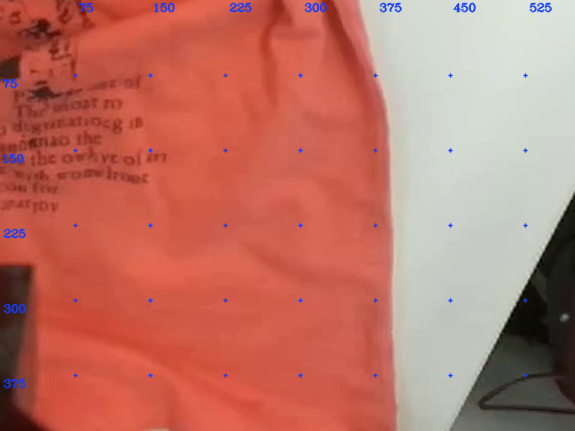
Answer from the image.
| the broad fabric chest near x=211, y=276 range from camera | 459 millimetres |
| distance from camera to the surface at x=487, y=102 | 442 millimetres |
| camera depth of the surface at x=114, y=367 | 456 millimetres |
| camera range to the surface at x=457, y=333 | 507 millimetres |
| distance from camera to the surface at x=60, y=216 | 430 millimetres |
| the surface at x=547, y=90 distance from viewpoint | 442 millimetres |
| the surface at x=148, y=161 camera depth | 424 millimetres |
